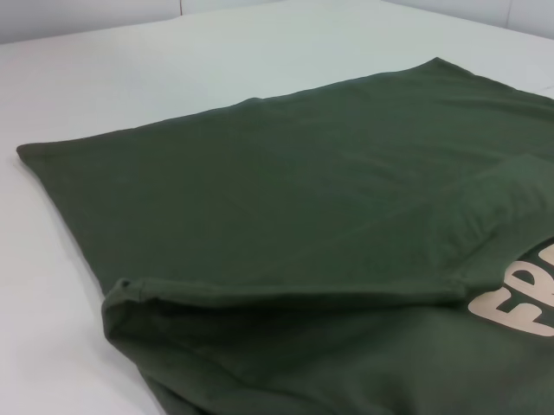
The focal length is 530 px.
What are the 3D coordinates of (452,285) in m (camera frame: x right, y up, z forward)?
(0.105, -0.044, 0.309)

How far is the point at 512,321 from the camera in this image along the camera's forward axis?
29.0 cm

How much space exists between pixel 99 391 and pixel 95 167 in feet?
0.77

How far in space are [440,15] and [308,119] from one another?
0.55 metres

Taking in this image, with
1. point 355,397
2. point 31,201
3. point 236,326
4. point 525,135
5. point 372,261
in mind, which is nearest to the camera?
point 355,397

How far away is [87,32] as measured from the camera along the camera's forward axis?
2.701 feet

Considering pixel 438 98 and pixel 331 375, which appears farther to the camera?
pixel 438 98

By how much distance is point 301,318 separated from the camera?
0.29m

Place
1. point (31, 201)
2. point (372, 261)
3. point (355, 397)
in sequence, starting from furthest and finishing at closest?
point (31, 201), point (372, 261), point (355, 397)

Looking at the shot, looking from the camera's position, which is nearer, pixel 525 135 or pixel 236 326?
pixel 236 326

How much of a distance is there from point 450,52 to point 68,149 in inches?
21.36

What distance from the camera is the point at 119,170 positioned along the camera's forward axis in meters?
0.44

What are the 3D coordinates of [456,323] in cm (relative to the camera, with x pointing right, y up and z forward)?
(9.9, -6.0, 28.4)

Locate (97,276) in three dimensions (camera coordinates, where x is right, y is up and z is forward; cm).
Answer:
(-10.5, -4.0, 32.1)

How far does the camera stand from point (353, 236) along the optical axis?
35.7 centimetres

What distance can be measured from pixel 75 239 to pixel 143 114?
22.3 centimetres

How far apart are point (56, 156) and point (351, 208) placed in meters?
0.26

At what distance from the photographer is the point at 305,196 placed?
0.40 m

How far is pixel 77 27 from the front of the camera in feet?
2.75

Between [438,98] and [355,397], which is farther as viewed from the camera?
[438,98]

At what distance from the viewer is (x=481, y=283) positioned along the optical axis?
31.2 cm

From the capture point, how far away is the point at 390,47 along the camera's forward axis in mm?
760

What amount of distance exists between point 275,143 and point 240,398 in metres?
0.28
